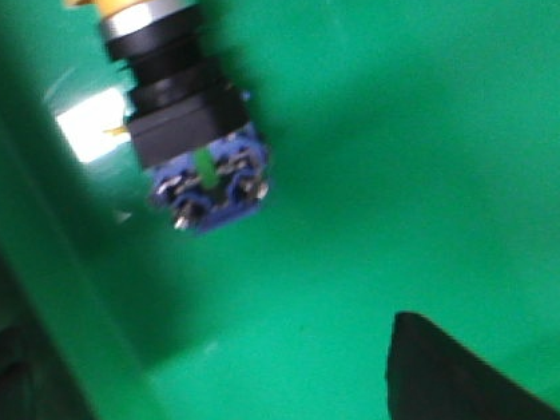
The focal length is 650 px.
Laterally, the bright green bin at <408, 127> lies away from the gripper tips by 6.5 cm to the right.
Laterally, the button at <167, 99> lies away from the gripper tips by 1.2 cm to the left.
The up/down move of the end effector in its own frame that lines it up with the button at <167, 99> is 3.1 cm up.
From the viewpoint of this photo, the button at <167, 99> is 18.3 cm away.
In the end effector frame, the vertical misalignment between the approach axis and the bright green bin at <408, 127> is 1.5 cm up.
The along-axis distance from the fingertips to the bright green bin at <408, 127> works out to 11.1 cm.
